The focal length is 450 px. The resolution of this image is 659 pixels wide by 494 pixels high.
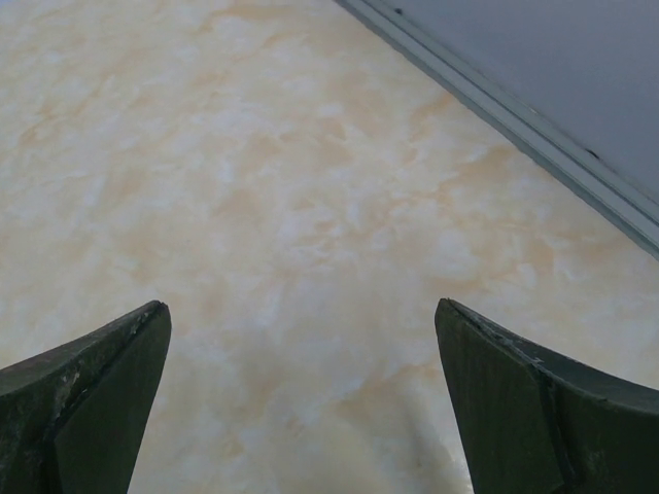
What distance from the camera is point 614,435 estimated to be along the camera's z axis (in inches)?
2.56

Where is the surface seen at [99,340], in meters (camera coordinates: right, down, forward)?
(-0.055, 0.022, 0.104)

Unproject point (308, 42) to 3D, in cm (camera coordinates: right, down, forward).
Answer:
(-1.5, -14.6, 31.8)

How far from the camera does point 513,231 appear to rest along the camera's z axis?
9.09 inches

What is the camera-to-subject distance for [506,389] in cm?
10.0

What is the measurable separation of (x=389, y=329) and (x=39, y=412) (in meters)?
0.16

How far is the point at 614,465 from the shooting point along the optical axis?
0.213 ft

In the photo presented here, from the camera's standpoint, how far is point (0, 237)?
0.26 metres

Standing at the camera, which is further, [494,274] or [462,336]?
[494,274]

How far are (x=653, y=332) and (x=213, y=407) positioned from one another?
20.0 cm

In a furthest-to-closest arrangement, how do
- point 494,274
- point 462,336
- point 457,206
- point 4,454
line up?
point 457,206, point 494,274, point 462,336, point 4,454

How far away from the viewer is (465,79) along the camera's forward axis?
0.29 metres

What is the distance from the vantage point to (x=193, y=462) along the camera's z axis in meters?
0.19

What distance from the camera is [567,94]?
0.870 ft

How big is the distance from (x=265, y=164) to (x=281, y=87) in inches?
2.54

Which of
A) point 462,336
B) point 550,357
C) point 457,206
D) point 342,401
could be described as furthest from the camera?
point 457,206

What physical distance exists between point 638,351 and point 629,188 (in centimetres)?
8.8

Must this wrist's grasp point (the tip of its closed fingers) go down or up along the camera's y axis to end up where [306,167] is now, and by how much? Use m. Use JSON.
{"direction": "up", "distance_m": 0.069}

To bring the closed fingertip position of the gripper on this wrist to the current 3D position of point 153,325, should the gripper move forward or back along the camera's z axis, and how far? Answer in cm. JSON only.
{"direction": "back", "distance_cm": 1.8}

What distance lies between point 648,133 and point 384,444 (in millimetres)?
212

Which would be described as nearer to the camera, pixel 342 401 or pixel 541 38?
pixel 342 401

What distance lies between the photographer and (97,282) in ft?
0.78

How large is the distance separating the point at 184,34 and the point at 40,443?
333 mm

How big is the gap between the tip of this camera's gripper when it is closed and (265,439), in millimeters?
79

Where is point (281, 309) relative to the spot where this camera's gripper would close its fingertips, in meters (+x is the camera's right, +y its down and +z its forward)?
(-0.015, 0.010, 0.073)

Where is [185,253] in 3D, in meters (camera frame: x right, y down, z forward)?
(-0.079, 0.004, 0.243)

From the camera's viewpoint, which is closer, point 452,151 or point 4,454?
point 4,454
